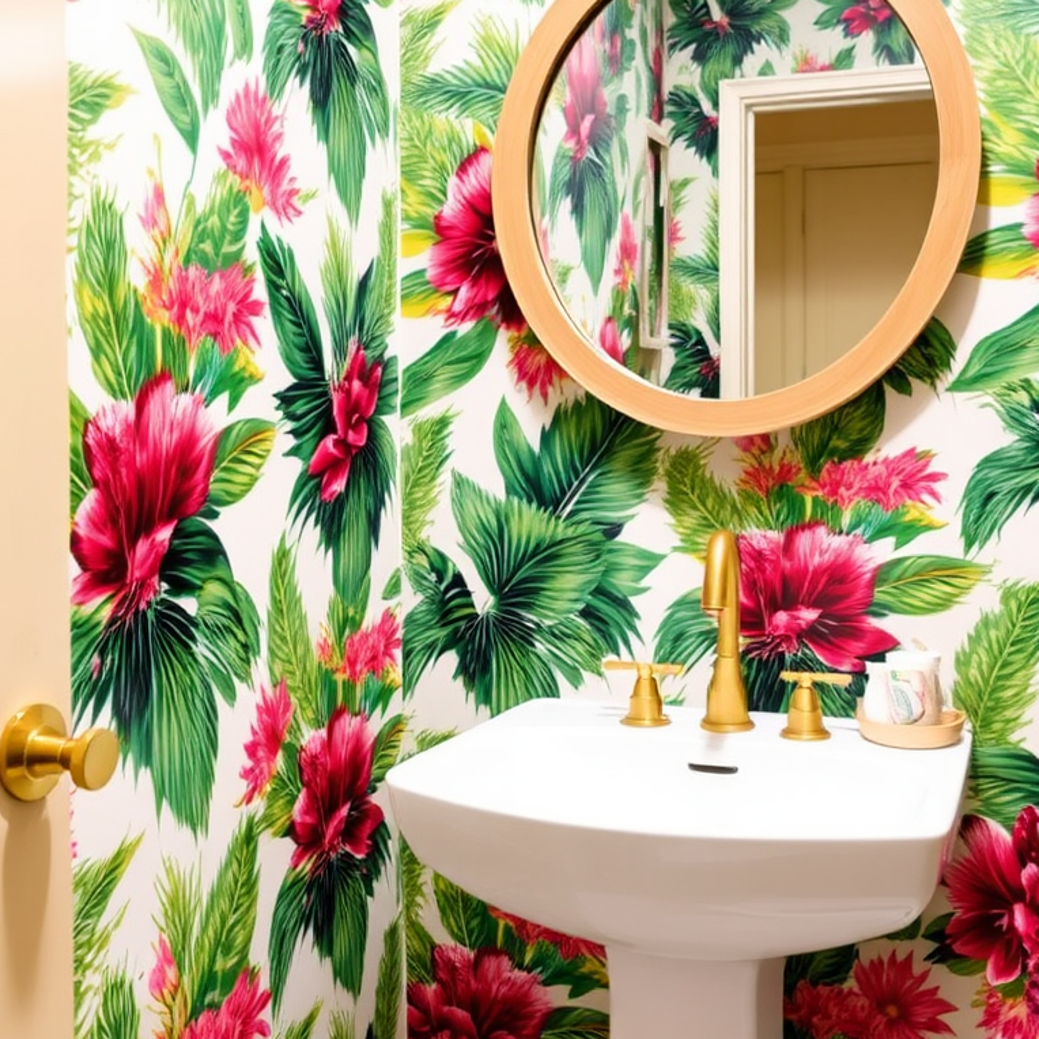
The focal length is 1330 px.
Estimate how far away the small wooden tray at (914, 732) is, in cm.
154.9
